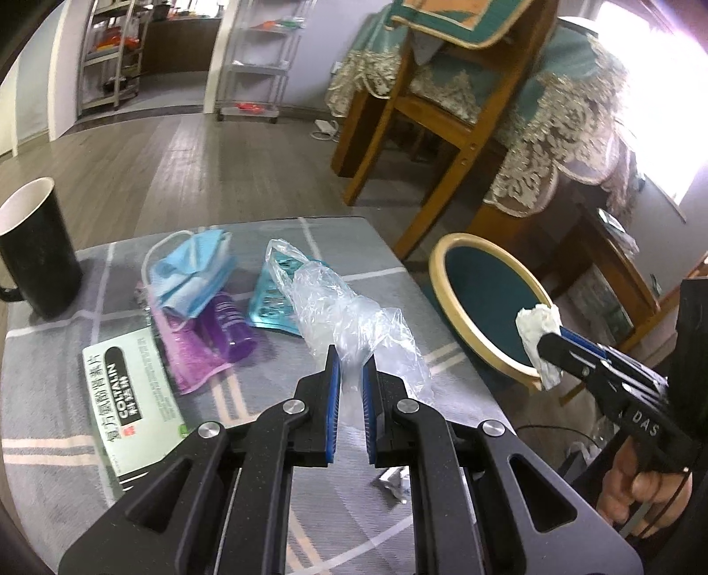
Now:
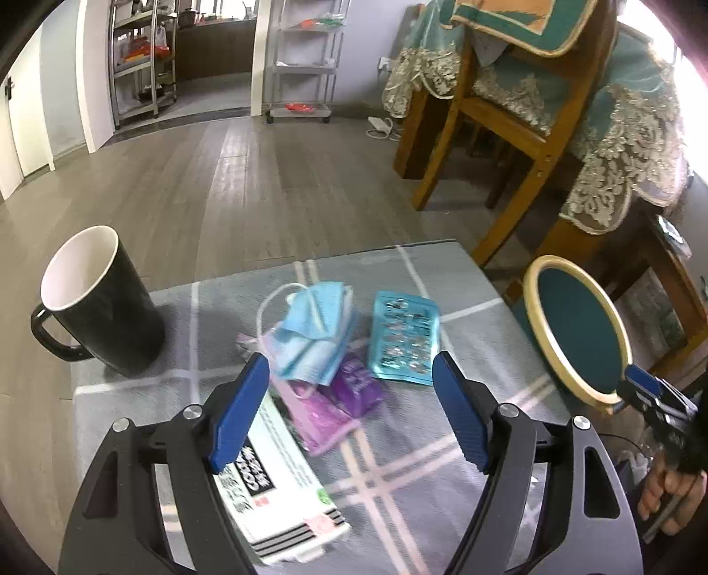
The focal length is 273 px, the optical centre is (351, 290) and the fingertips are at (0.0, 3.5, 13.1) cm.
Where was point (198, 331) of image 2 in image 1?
[107, 281]
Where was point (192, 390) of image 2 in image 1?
[93, 330]
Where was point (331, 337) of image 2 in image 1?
[202, 272]
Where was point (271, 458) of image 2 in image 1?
[142, 389]
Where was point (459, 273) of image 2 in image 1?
[362, 244]
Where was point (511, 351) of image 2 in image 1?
[411, 317]
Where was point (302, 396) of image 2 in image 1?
[175, 329]
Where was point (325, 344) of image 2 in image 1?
[197, 280]
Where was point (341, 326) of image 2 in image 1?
[213, 264]
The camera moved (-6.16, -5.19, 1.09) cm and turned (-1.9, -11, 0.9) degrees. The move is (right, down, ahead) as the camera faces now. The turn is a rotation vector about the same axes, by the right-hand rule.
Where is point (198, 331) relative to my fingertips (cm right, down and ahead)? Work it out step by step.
In image 1: (107, 281)
Lens distortion: too large to triangulate
Depth by eye ≈ 22.6 cm
Right of the camera ≈ -14.4 cm
Down from the camera ≈ 3.9 cm
From the fingertips = (right, down, depth) - fingertips = (-14.4, 3.9, 22.6) - (0.0, 3.5, 13.1) = (-14.4, 0.4, 9.5) cm
Would the fingertips close on that exact spot? no
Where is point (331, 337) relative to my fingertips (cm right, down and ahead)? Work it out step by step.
In image 1: (202, 272)
Lens distortion: large, but it mostly cancels out here
Without the rotation = (202, 272) rotated by (1.9, 11, -0.9) degrees = (264, 266)
Parallax in y = 266 - 337 = -71 px
Pixels from centre = 266 - 290 = -24 px
Depth = (focal length * move down - pixels from centre * move ahead) / parallax = (273 * (-5.19) - (-24) * 1.09) / (-71) = (-1416.87 - (-26.16)) / (-71) = -1390.71 / (-71) = 19.6 cm
Right of the camera = (x - centre x) * depth / focal length = (331 - 351) * 19.6 / 273 = -1.4 cm
Down from the camera = (y - centre y) * depth / focal length = (337 - 290) * 19.6 / 273 = 3.4 cm
From the fingertips = (right, down, depth) - fingertips = (-1.4, 3.4, 19.6) - (0.0, 3.5, 13.1) = (-1.4, -0.1, 6.5) cm
Would the fingertips close on that exact spot? no
